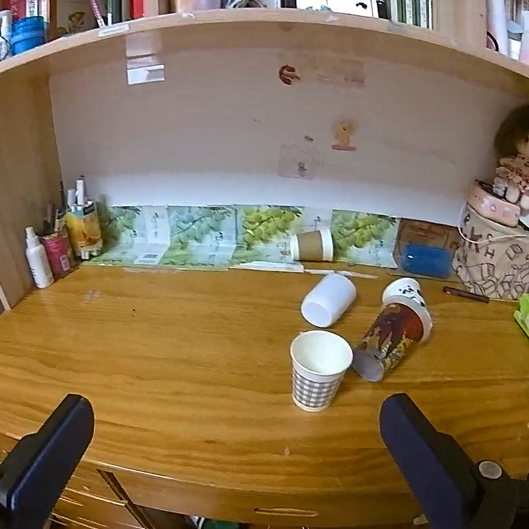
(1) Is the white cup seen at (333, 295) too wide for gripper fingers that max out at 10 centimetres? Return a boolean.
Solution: false
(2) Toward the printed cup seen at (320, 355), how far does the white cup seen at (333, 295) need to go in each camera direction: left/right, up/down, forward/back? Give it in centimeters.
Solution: left 5.3, down 7.4, back 13.0
